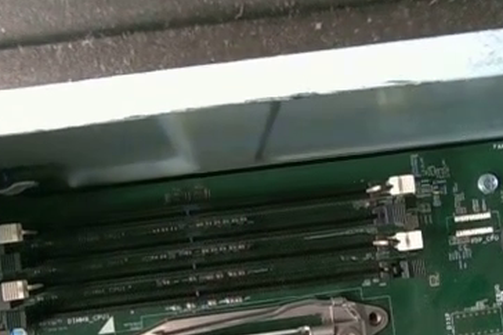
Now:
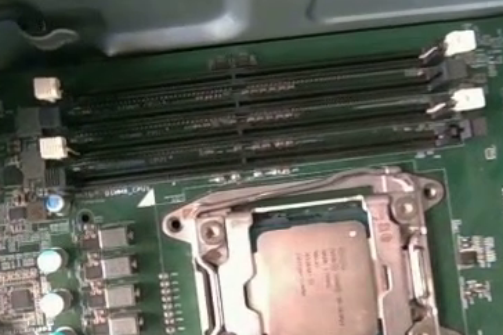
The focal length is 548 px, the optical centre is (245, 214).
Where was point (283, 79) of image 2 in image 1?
[235, 214]
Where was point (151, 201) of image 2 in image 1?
[111, 328]
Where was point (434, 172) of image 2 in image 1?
[379, 299]
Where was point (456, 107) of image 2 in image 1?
[398, 246]
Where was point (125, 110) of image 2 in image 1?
[85, 242]
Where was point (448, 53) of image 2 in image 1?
[392, 192]
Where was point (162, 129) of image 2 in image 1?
[121, 260]
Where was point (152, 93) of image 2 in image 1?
[111, 227]
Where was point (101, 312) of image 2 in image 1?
out of view
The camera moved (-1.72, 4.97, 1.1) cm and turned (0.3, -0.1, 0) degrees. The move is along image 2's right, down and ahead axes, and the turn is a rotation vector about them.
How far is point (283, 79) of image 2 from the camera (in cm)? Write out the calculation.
Match in image 1: (235, 214)
Lens distortion: small
Without the rotation = (235, 214) rotated by (-0.3, 0.1, 0) degrees = (236, 217)
Shift in y = 217 - 79 = 138 px
Pixels from centre = 217 - 214 = 3 px
Depth = (focal length * move down - pixels from centre * move ahead) / shift = (548 * 4.97 - 3 * 1.1) / 138 = (2723.56 - 3.3) / 138 = 2720.26 / 138 = 19.7 cm
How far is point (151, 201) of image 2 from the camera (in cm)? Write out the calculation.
Match in image 1: (111, 328)
Lens distortion: small
Without the rotation = (111, 328) rotated by (-0.3, 0.1, 0) degrees = (112, 331)
Shift in y = 331 - 201 = 130 px
Pixels from centre = 331 - 214 = 117 px
Depth = (focal length * move down - pixels from centre * move ahead) / shift = (548 * 4.97 - 117 * 1.1) / 130 = (2723.56 - 128.7) / 130 = 2594.86 / 130 = 20.0 cm
